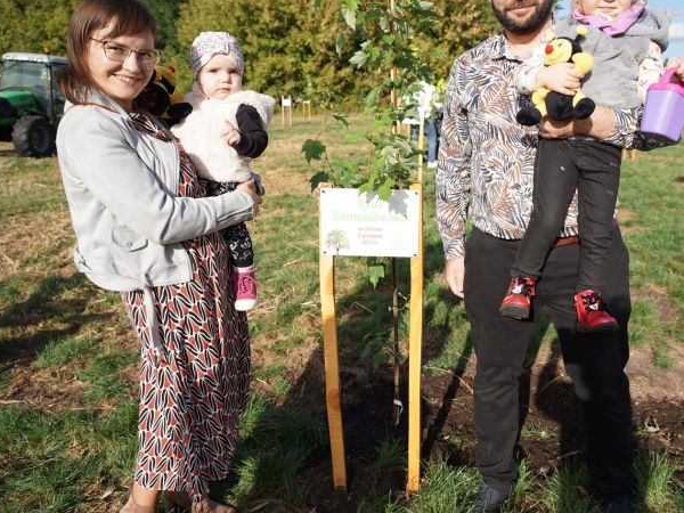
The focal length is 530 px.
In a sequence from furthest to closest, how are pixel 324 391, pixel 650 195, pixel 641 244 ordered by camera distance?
pixel 650 195
pixel 641 244
pixel 324 391

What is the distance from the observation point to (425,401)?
3365 mm

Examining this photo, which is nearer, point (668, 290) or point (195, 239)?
point (195, 239)

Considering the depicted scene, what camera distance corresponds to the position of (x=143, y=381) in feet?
7.15

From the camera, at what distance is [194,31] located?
26486 millimetres

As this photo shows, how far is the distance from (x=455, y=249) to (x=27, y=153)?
46.4 ft

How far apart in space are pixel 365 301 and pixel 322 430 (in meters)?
1.95

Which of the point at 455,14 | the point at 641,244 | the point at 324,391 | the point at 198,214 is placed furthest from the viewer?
the point at 455,14

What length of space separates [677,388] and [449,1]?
66.0 feet

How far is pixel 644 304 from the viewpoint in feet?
14.7

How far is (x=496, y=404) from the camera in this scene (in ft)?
7.38

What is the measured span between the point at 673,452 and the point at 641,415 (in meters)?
0.34

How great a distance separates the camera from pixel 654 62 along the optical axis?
1.88 m

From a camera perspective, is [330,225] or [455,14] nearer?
[330,225]

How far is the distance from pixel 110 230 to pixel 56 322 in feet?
11.7

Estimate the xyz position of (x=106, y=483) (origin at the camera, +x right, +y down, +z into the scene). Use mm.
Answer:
(-1171, 1154, 2943)

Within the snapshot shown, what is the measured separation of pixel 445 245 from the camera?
246 centimetres

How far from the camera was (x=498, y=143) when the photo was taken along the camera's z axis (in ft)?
6.79

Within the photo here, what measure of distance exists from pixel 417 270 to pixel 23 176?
11.9m

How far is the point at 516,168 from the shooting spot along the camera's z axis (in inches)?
80.8

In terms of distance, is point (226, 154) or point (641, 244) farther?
point (641, 244)

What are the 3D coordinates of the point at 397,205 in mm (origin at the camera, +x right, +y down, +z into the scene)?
(237, -212, 2204)

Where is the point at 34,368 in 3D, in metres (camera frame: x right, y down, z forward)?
(-2.18, 0.81, 4.24)
